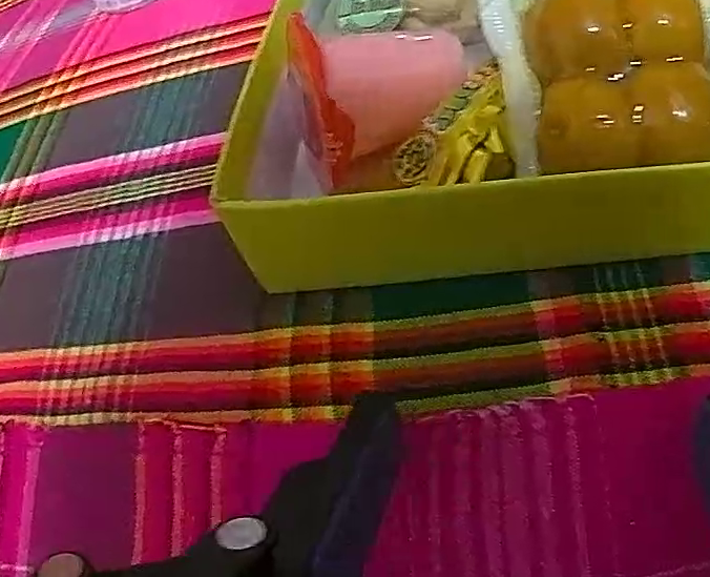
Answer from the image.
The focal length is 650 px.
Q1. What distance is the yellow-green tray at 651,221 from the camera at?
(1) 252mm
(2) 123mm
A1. (2)

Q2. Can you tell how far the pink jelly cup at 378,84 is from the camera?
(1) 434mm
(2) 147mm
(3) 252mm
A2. (2)

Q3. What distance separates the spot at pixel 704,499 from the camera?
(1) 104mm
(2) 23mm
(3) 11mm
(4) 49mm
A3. (1)

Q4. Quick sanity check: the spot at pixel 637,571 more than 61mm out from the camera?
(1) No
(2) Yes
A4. (2)

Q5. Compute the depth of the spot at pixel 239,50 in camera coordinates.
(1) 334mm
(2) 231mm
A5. (2)

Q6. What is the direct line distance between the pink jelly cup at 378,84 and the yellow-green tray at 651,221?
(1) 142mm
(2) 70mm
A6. (2)

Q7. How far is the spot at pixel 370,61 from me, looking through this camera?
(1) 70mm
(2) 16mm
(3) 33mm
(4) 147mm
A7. (4)

